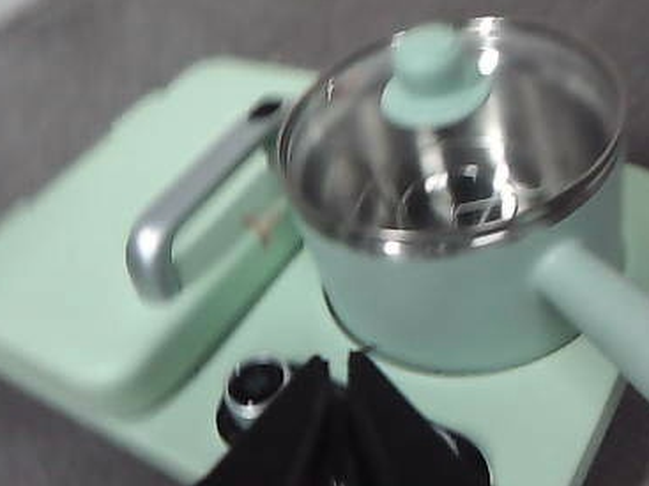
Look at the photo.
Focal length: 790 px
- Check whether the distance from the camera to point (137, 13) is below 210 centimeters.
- yes
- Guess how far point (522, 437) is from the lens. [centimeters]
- approx. 34.1 centimeters
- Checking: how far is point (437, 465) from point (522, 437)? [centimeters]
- approx. 26.9 centimeters
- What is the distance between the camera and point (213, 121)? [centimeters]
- approx. 50.9 centimeters
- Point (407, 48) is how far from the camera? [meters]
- approx. 0.337 meters
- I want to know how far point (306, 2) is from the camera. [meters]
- approx. 0.791 meters
